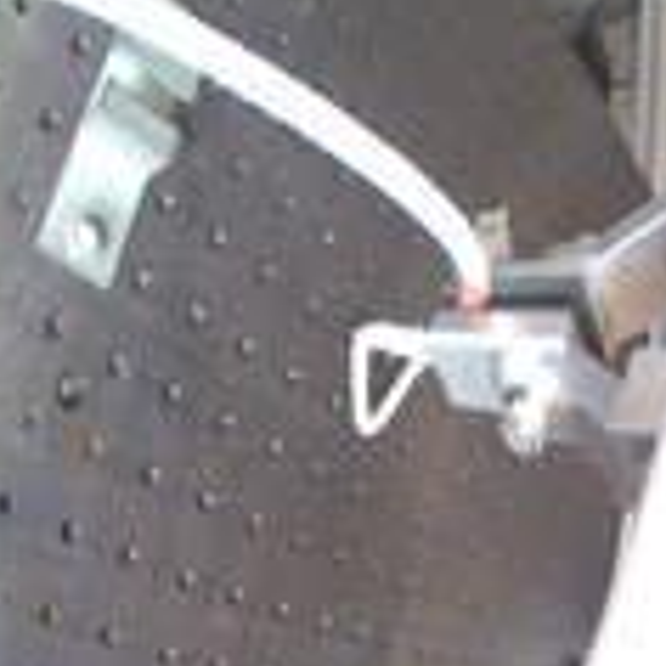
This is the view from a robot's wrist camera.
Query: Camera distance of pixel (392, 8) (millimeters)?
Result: Depth: 289 mm.
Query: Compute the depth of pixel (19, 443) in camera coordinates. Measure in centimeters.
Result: Depth: 19 cm.
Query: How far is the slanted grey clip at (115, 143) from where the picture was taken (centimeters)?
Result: Maybe 20 cm.
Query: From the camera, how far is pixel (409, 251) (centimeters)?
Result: 30 cm from the camera.
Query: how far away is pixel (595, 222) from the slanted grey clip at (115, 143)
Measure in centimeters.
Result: The distance is about 35 cm.
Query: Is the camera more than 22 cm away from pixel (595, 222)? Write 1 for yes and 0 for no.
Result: 1
